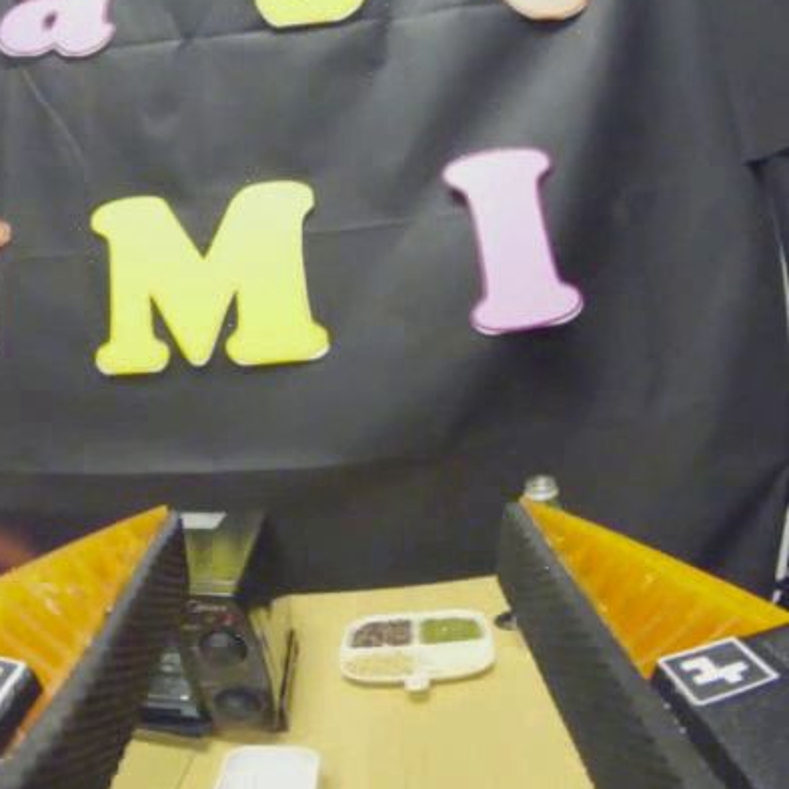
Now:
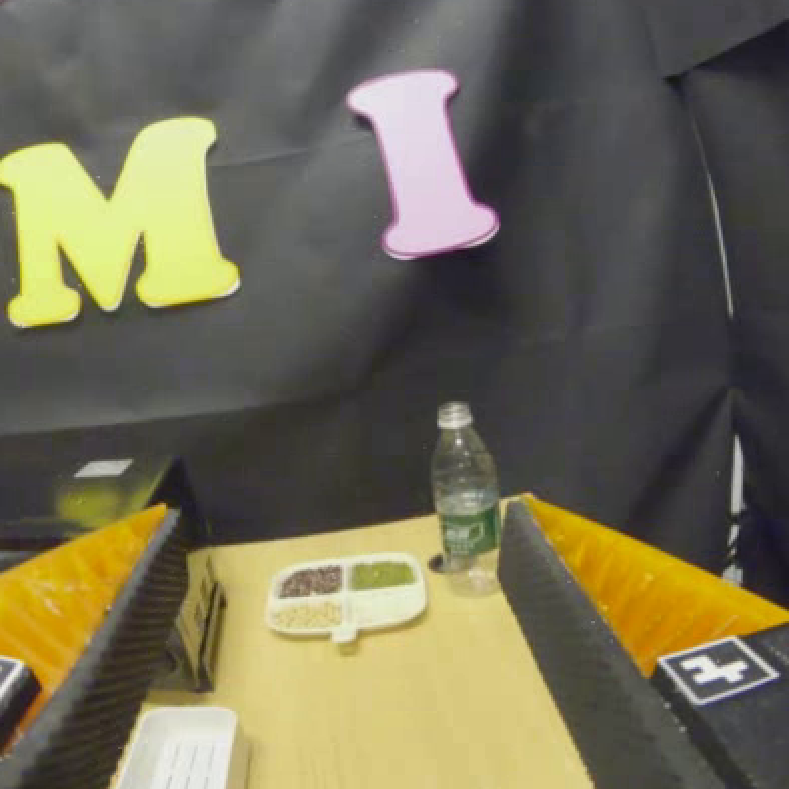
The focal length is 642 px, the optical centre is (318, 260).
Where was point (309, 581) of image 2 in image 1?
[380, 633]
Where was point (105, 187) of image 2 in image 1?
[200, 243]
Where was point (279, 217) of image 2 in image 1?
[371, 285]
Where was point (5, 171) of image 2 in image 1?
[100, 219]
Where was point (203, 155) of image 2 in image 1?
[299, 219]
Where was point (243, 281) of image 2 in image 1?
[332, 345]
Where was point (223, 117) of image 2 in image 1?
[320, 183]
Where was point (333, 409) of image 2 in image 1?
[410, 472]
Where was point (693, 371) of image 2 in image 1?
[754, 447]
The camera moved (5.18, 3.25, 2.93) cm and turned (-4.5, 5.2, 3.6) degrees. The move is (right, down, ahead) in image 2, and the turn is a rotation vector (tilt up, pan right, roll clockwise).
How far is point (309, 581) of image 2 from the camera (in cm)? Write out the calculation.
Same point in image 1: (380, 633)
Lens distortion: too large to triangulate
Depth by eye ~ 62.6 cm
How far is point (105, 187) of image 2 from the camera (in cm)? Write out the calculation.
Same point in image 1: (200, 243)
Lens distortion: too large to triangulate
Depth by eye ~ 93.8 cm
